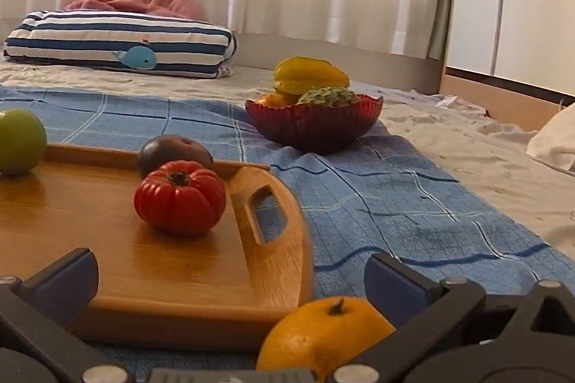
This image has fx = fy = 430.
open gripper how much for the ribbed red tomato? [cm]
I'd put it at 6.1 cm.
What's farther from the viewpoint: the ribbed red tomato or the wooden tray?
The ribbed red tomato.
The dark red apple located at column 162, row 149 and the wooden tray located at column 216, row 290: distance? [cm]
I'd say 14.9 cm.
